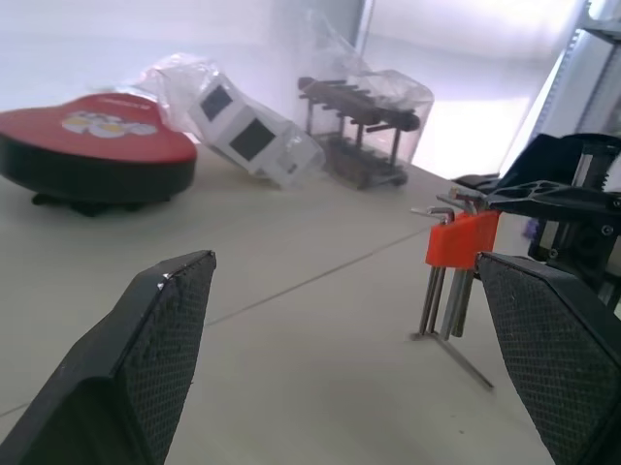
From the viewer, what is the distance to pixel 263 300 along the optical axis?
33.1cm

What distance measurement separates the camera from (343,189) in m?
0.606

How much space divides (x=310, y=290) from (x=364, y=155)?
0.326 metres

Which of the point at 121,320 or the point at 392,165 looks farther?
the point at 392,165

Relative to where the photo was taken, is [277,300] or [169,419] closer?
[169,419]

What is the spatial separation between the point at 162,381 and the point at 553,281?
0.075 metres

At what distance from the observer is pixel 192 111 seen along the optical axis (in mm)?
481

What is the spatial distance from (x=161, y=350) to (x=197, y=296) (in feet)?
0.069

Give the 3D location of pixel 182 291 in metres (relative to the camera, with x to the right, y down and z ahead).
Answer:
(-0.026, 0.012, 0.078)

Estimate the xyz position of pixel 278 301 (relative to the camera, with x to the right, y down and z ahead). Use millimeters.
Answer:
(-27, 59, 333)

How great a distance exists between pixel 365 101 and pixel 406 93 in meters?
0.063

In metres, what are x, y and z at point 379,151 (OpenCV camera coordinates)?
(0.110, -0.131, 0.606)

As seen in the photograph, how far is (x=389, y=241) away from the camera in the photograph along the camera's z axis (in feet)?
1.554

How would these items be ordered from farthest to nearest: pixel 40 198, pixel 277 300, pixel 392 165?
pixel 392 165 > pixel 40 198 > pixel 277 300

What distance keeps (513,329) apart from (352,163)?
0.560 m

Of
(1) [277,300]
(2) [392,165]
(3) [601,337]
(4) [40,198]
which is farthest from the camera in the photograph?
(2) [392,165]

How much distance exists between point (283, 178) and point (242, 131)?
4.12 inches

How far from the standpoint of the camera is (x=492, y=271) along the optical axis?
94 millimetres

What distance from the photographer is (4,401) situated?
0.213 meters

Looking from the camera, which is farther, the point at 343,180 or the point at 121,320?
the point at 343,180

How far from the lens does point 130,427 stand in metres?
0.058

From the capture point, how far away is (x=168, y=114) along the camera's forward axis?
1.539ft

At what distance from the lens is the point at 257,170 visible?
1.765 feet
